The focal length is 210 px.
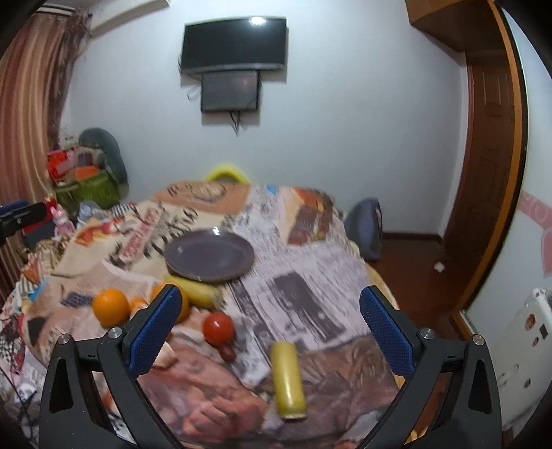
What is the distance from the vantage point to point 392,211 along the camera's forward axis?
64.37 inches

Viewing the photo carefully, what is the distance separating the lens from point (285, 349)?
0.25 m

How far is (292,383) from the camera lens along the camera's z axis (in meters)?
0.21

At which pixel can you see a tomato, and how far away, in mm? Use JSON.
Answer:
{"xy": [218, 327], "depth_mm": 264}

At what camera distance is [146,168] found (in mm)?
1461

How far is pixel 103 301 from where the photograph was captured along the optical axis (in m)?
0.24

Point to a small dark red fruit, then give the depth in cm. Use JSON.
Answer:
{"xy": [227, 352], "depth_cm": 25.3}

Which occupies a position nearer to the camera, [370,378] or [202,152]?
[370,378]

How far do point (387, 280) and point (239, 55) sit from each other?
5.959 ft

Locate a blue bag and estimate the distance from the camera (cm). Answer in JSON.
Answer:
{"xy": [365, 227], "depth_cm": 140.8}

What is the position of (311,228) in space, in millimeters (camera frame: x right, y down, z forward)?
(116, -1, 596)

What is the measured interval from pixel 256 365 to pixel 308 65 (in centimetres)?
161.0

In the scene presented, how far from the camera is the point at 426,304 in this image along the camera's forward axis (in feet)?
3.44

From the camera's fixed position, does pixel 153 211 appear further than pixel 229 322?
Yes

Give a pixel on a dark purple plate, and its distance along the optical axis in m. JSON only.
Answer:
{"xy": [209, 256], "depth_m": 0.447}

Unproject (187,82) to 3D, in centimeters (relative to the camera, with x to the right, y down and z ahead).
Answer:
(-59.3, -104.7, 118.7)

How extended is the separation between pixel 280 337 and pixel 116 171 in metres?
1.75

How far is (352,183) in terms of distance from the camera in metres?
1.53

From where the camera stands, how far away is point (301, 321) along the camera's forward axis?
0.32 m

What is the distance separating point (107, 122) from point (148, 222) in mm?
1507

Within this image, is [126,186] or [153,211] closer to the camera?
[153,211]
